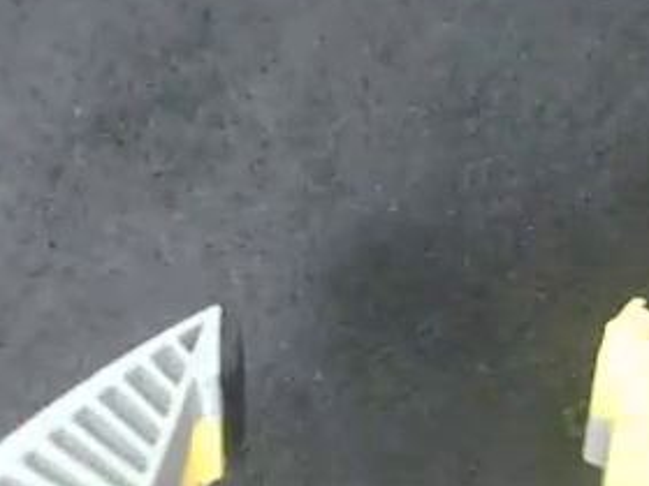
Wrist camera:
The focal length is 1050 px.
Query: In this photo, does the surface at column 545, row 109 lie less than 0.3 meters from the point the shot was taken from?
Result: yep
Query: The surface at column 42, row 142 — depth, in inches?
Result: approx. 6 inches
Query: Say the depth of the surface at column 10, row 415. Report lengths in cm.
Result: approx. 16 centimeters
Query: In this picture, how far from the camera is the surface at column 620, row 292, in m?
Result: approx. 0.15 meters
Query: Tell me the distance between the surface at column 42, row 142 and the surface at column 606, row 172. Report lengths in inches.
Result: approx. 3 inches
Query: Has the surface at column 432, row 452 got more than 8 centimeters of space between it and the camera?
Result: yep
